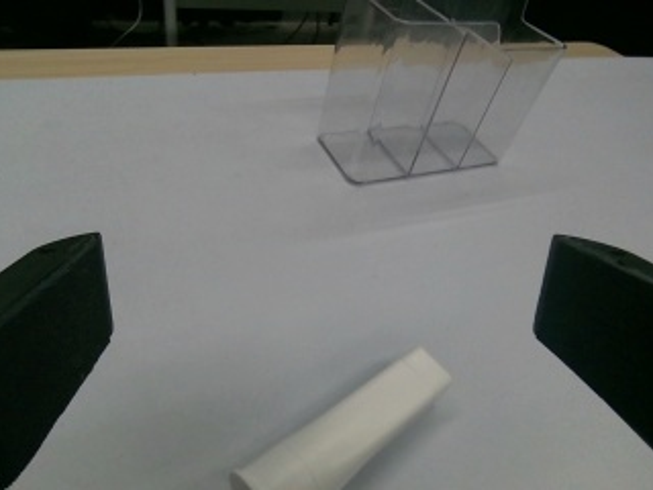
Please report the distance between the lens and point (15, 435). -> Its depth is about 0.061 metres.
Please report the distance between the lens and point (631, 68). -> Its depth is about 0.527 metres.
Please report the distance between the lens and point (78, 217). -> Its depth is about 0.222 metres.
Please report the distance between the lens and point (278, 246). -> Its depth is about 0.235 metres.
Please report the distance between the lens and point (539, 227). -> Its depth is about 0.286 metres.
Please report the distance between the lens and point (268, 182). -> Its depth is about 0.271 metres.
